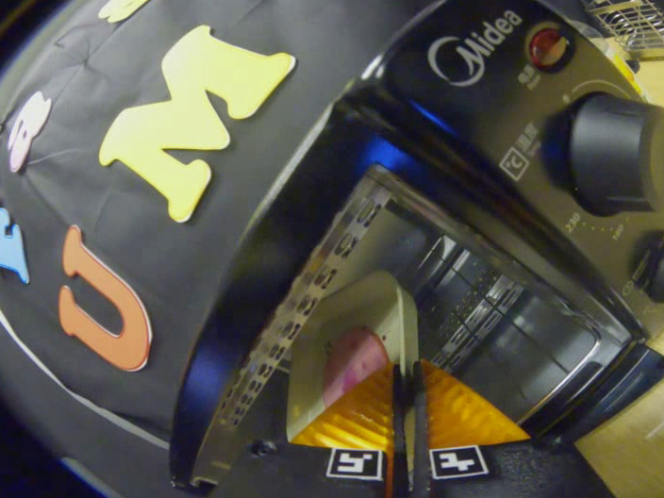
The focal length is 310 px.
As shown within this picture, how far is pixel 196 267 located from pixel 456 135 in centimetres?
53.1

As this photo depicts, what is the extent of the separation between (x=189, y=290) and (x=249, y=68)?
17.51 inches

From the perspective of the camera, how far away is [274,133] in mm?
447

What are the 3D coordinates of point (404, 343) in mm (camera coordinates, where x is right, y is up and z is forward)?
(35, -55, 143)

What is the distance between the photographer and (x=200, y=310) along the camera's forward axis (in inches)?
20.09

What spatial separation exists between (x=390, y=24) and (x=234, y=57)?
0.906 ft

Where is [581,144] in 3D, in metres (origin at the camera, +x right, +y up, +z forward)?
(0.051, 0.026, 0.044)

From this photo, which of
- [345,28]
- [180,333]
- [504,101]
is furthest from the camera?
[180,333]

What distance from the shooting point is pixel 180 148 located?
457 millimetres

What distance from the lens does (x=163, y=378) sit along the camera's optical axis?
0.49m

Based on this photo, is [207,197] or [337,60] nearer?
[337,60]

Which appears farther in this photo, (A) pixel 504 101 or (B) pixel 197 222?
(B) pixel 197 222

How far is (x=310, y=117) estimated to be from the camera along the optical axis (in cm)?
43.7

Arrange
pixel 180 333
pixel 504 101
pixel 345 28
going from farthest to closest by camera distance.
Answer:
pixel 180 333 > pixel 345 28 > pixel 504 101

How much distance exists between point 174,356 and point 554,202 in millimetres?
630

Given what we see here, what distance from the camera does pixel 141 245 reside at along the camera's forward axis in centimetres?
49.0

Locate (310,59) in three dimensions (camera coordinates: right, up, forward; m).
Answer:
(-0.056, 0.349, 0.408)

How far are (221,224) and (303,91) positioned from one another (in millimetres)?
280

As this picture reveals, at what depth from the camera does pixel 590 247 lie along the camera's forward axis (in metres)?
0.06

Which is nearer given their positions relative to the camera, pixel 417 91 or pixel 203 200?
pixel 417 91

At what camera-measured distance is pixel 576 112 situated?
0.145 feet

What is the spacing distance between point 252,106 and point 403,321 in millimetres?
452

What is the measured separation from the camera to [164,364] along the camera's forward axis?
19.40 inches
